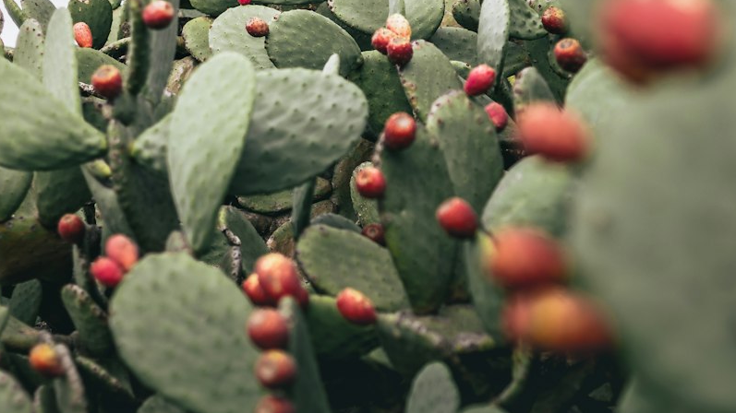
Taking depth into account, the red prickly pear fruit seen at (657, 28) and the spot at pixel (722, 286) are 14.1 centimetres apart.
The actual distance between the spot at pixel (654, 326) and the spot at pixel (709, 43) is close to 14.7 centimetres.
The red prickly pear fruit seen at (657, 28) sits 64.7 centimetres from the camera.
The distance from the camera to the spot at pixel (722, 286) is 67.4 centimetres.
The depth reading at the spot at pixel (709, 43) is 65.3 centimetres.
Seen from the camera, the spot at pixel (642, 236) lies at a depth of 66.7 centimetres.
